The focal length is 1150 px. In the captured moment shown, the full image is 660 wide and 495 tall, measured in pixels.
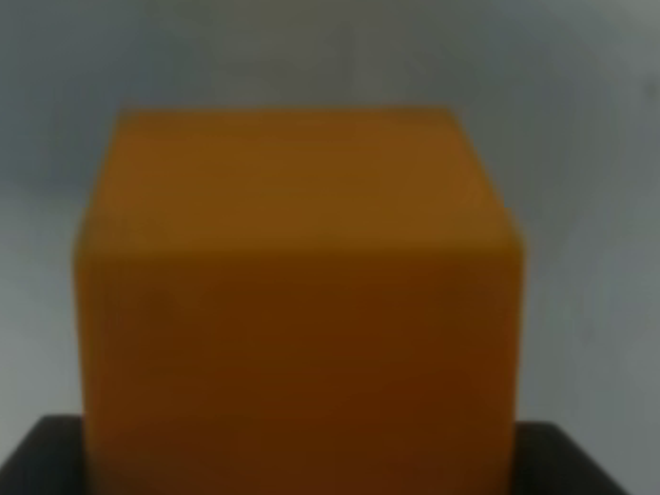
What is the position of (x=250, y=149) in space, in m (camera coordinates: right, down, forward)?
(-0.009, -0.011, 0.128)

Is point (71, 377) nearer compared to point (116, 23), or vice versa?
point (116, 23)

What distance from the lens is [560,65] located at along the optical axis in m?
0.167

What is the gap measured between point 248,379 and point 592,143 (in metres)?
0.086

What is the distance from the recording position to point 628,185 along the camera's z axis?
0.575 feet

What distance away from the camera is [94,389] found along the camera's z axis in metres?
0.104

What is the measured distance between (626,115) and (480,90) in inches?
0.84

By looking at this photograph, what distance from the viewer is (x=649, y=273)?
0.182 metres

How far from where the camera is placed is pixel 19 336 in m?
0.194

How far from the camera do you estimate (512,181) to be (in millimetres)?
176

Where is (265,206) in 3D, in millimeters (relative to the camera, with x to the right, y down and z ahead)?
(-6, -4, 110)

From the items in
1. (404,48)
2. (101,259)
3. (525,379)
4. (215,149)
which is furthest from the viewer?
(525,379)

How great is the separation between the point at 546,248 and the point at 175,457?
90 millimetres

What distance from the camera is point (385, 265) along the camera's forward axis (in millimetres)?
103

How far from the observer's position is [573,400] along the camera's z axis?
195 mm

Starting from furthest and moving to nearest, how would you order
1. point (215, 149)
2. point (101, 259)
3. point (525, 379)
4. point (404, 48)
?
point (525, 379)
point (404, 48)
point (215, 149)
point (101, 259)

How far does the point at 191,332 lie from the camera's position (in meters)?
0.103

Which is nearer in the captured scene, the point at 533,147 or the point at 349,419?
the point at 349,419

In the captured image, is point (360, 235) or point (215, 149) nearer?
point (360, 235)

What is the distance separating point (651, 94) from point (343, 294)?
0.083m

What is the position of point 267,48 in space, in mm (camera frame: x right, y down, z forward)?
(-9, -29, 167)

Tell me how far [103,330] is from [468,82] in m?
0.084
